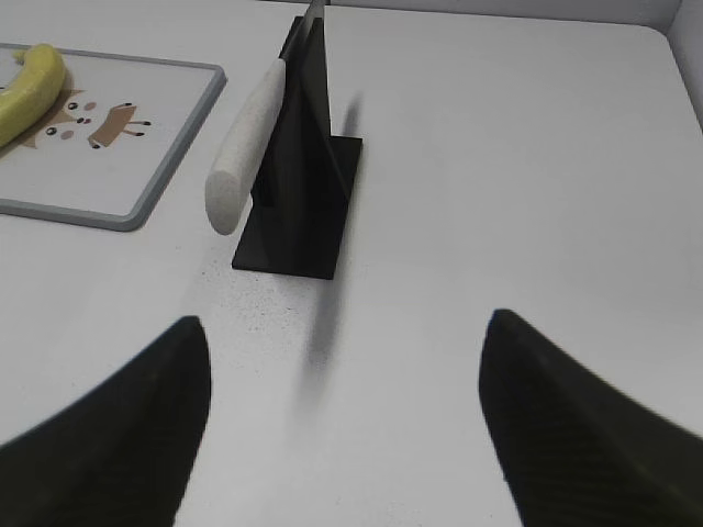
Question: I want to touch the handle. How should I move, in my own frame?
Answer: left by 2.0 inches, up by 0.3 inches, forward by 6.8 inches

